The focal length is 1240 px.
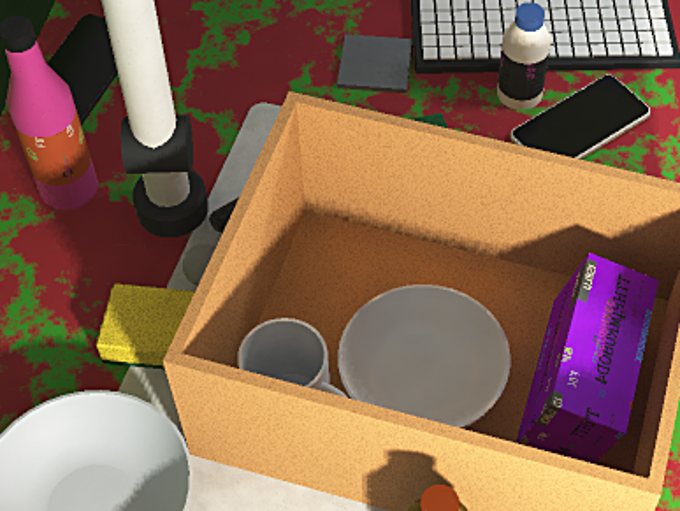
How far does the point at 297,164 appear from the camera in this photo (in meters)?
1.209

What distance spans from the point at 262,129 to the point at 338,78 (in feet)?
0.351

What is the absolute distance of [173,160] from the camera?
1187 millimetres

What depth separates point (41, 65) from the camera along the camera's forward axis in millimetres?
1162

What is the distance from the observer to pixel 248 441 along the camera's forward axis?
107.3 cm

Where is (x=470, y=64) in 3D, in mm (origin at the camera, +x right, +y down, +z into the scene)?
(145, -214, 1386)

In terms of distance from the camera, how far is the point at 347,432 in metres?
0.999

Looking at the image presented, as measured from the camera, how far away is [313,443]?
40.74 inches

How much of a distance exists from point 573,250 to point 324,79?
37.0 centimetres

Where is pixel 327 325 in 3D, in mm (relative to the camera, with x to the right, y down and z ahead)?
(-12, 68, 1207)

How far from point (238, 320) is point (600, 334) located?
1.070 feet

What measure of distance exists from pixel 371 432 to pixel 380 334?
0.206 meters

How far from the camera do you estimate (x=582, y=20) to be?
1.420 meters

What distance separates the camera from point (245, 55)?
142.1cm

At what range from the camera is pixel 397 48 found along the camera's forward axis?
141.2cm

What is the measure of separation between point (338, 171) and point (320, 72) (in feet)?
0.743

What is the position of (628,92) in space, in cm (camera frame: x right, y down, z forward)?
(31.9, -18.1, 136.1)
